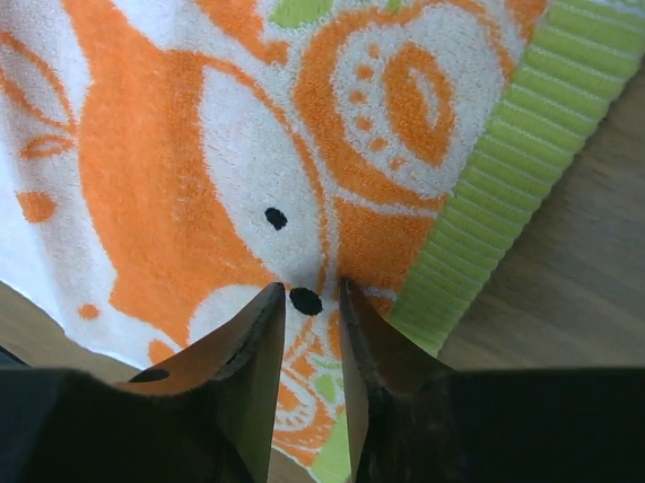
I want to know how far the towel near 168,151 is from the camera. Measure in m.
From the viewpoint of this photo, the towel near 168,151 is 0.139 m away.
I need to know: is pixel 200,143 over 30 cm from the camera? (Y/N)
N.
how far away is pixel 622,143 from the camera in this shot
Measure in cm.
Pixel 622,143 lies at roughly 8.8 cm from the camera.
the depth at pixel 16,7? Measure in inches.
The range from the camera to pixel 16,7 is 5.2 in.
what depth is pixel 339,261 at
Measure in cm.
The distance from the camera to pixel 339,261 is 13.7 cm.
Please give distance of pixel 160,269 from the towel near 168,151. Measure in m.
The vector from pixel 160,269 to the towel near 168,151 has a length of 0.059 m.
